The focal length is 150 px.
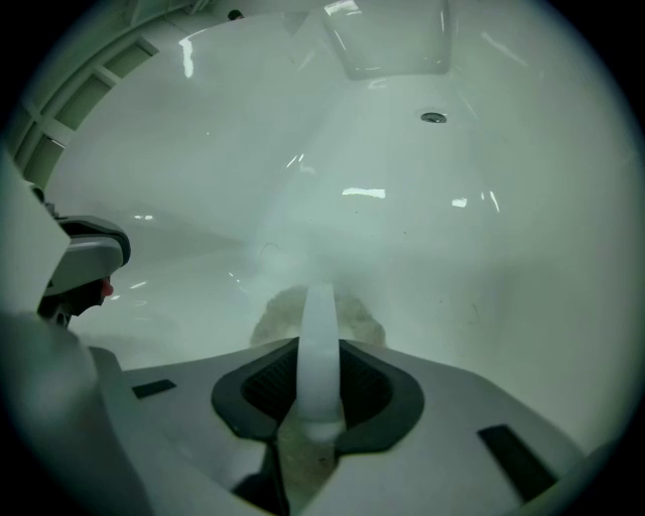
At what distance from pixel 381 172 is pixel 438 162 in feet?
0.36

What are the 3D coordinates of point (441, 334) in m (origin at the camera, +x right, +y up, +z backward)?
(0.146, -0.084, -0.149)

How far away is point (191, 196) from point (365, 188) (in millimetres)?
336

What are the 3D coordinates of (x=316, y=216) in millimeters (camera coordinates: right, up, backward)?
(-11, 91, -277)

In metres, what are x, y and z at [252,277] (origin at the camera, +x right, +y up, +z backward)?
(-0.141, -0.025, -0.289)

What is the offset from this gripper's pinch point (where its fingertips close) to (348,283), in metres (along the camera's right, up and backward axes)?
(0.044, 0.026, -0.112)

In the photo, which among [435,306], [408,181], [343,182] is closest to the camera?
[435,306]

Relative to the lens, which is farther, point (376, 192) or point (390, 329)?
point (376, 192)

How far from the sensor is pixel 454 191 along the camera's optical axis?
7.24 inches

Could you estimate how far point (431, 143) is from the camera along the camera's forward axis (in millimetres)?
220

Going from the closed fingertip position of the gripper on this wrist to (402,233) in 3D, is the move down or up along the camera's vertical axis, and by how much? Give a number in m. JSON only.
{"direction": "up", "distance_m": 0.099}

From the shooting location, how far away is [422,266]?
0.598 ft

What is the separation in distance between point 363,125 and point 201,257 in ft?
1.64

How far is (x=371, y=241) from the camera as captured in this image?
8.72 inches

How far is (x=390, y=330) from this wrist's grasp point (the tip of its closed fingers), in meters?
0.12

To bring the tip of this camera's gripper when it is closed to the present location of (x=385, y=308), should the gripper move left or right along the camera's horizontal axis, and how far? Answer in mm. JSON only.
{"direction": "right", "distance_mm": 89}

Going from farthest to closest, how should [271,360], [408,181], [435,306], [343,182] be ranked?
[343,182]
[408,181]
[435,306]
[271,360]

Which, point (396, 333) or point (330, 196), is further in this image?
point (330, 196)

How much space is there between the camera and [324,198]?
0.928ft

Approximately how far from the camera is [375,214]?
231mm

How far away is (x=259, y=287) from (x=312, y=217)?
168 millimetres

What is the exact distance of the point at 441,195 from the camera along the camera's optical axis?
19.2 cm

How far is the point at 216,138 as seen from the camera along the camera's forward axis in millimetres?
225

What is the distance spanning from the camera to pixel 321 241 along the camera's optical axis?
0.842 feet

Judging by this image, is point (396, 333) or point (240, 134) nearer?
point (396, 333)

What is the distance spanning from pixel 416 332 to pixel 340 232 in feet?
0.60

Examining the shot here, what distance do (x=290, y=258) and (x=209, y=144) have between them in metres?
0.30
